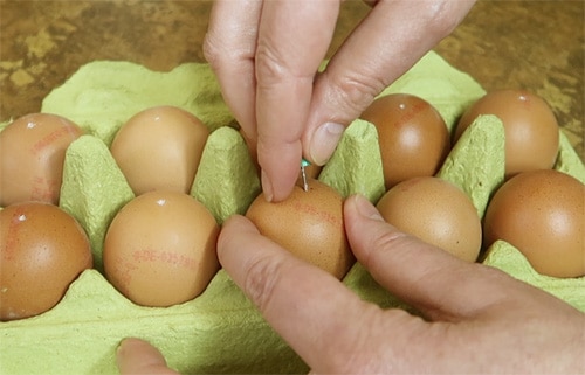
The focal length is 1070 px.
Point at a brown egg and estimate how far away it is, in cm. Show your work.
Location: (162, 249)
Edge pixels: (119, 291), (204, 206)
Size in the image = sqrt((204 - 119)^2 + (291 - 206)^2) = 120 px
True size: about 4.5 cm
Depth = focal length * true size / size in the image = 1070 * 4.5 / 120 = 40.1 cm
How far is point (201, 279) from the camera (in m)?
0.407
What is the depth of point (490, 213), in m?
0.435
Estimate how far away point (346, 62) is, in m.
0.376
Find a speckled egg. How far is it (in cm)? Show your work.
Location: (307, 226)
Edge pixels: (259, 195), (353, 258)
Size in the image = sqrt((353 - 259)^2 + (258 - 195)^2) = 113 px
True size: about 4.3 cm
Depth = focal length * true size / size in the image = 1070 * 4.3 / 113 = 40.7 cm
